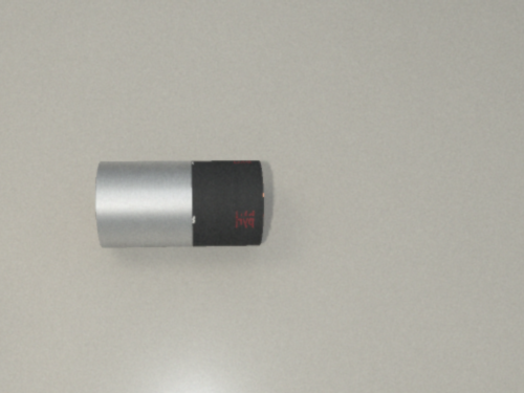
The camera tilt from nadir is 25 degrees.
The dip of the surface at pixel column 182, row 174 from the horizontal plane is 18 degrees.
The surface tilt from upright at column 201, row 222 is 41 degrees.
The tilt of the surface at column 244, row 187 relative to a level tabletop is 3 degrees.
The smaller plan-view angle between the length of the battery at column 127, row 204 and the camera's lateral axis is 3 degrees.
